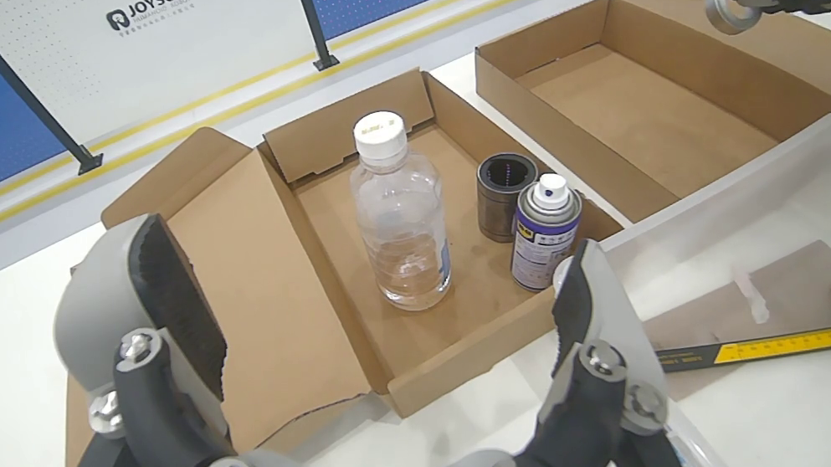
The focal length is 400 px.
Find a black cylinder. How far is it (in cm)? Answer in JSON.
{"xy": [501, 192], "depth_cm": 33.3}
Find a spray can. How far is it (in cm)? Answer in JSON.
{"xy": [546, 243], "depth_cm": 29.1}
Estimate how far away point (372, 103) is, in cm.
47.5
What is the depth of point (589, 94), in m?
0.493
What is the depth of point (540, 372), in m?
0.304
